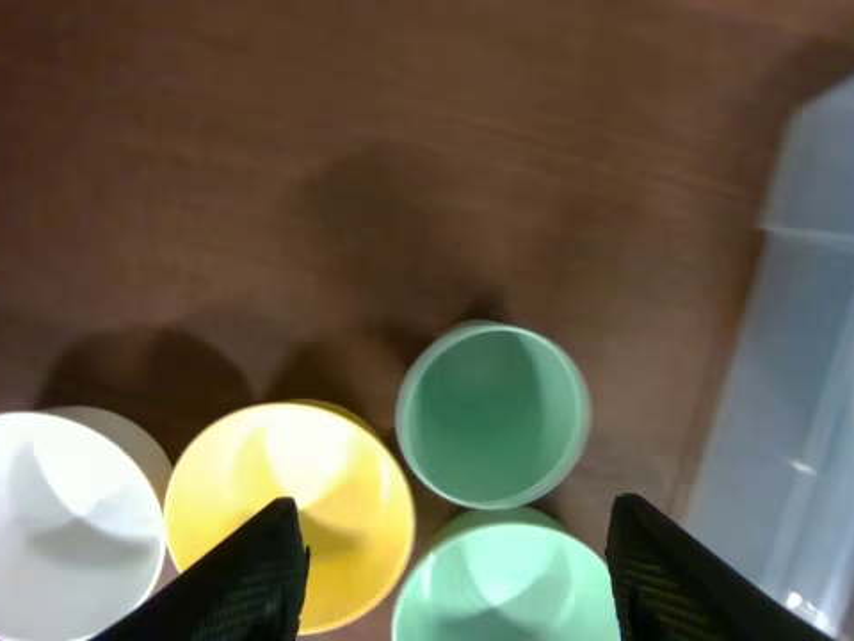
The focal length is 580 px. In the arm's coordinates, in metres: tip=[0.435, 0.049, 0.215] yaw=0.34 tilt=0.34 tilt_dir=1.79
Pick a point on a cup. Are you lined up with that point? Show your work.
Cup: at (31, 501)
Spot straight below the gripper: (443, 334)
Error right in the picture ≈ -0.226 m
Error up in the picture ≈ -0.094 m
Picture right, in the arm's axes = (cos(yaw), sin(yaw)) = (cos(0.34), sin(0.34)) = (0.943, 0.333)
Picture up, in the arm's axes = (-sin(yaw), cos(yaw)) = (-0.333, 0.943)
Move = error right × picture right + error up × picture up = -0.226 × (0.943, 0.333) + (-0.094) × (-0.333, 0.943) = (-0.182, -0.164) m
Goal = tip + move = (0.435, 0.049) + (-0.182, -0.164) = (0.253, -0.115) m
Length of the move = √((-0.182)² + (-0.164)²) = 0.245 m
Lined up (within 0.02 m)? 0.245 ≥ 0.02, so no
